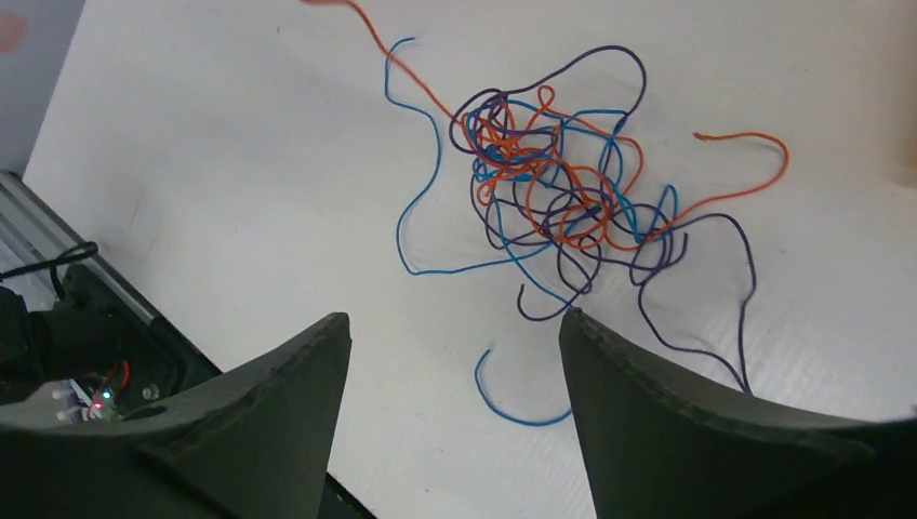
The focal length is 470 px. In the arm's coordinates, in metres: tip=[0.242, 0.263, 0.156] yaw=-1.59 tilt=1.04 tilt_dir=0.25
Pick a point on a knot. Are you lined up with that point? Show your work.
Knot: at (552, 184)
Where the gripper would land if it went straight down: (550, 308)
Error right in the image ≈ 0.004 m
Error up in the image ≈ 0.075 m
Image right, in the arm's axes = (cos(yaw), sin(yaw)) = (cos(-1.59), sin(-1.59)) = (-0.019, -1.000)
Image up, in the arm's axes = (-sin(yaw), cos(yaw)) = (1.000, -0.019)
Move = error right × image right + error up × image up = 0.004 × (-0.019, -1.000) + 0.075 × (1.000, -0.019) = (0.075, -0.005) m
Target = tip + move = (0.242, 0.263) + (0.075, -0.005) = (0.317, 0.258) m
Length of the move = √(0.075² + (-0.005)²) = 0.075 m
Lined up (within 0.02 m)? 0.075 ≥ 0.02, so no
